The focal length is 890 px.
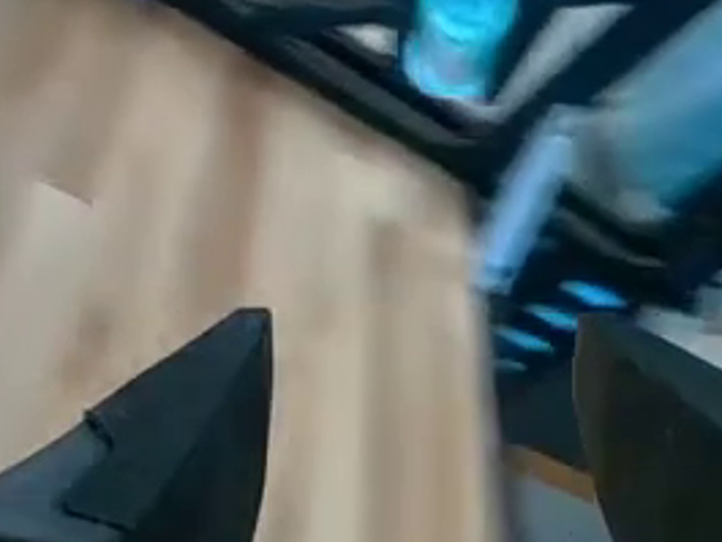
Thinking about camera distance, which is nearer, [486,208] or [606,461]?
[606,461]

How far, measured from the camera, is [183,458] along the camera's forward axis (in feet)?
0.225

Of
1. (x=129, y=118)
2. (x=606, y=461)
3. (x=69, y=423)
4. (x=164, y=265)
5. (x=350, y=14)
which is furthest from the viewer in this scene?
(x=350, y=14)

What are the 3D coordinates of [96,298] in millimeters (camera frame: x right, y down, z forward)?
(-131, 13, 440)

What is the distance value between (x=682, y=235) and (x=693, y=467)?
0.768 m

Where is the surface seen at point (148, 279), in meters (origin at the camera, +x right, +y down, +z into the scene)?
(-0.112, 0.004, 0.468)

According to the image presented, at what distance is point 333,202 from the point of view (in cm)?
60.4

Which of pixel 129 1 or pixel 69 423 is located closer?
pixel 69 423

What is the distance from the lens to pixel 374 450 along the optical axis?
0.507 m

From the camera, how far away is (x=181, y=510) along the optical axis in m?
0.066

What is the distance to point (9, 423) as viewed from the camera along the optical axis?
0.379m

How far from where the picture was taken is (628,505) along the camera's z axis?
0.310 feet

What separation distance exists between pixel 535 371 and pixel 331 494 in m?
0.456

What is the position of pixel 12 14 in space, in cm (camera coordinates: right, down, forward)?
(-20.3, -14.9, 50.2)

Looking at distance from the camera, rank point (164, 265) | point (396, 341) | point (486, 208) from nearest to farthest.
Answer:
1. point (164, 265)
2. point (396, 341)
3. point (486, 208)

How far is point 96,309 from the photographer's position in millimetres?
436

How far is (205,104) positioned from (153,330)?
18.4 centimetres

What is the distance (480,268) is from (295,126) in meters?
0.178

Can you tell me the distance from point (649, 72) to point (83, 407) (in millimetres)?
461

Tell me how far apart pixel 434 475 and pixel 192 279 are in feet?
0.597

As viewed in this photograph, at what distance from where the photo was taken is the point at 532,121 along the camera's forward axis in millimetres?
681

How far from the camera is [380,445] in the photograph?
0.511 m

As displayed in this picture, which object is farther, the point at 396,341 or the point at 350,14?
the point at 350,14
